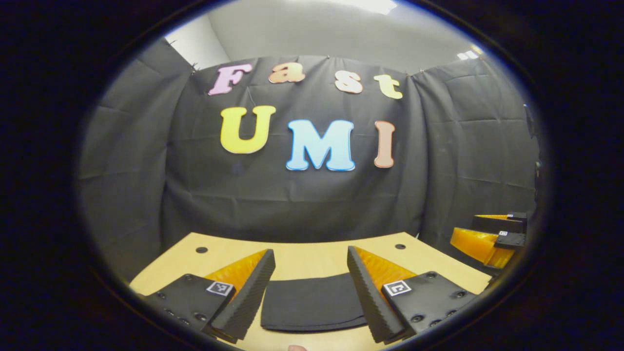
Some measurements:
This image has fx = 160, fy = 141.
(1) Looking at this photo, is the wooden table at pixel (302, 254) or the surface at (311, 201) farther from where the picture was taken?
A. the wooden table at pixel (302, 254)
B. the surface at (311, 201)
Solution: B
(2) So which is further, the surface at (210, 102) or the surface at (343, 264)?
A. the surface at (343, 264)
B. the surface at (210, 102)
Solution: B
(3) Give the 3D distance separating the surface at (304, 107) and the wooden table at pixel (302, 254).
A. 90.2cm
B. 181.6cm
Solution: A
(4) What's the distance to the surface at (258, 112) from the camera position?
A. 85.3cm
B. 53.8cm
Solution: A
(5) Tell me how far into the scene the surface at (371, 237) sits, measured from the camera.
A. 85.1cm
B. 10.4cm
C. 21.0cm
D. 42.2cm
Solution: A
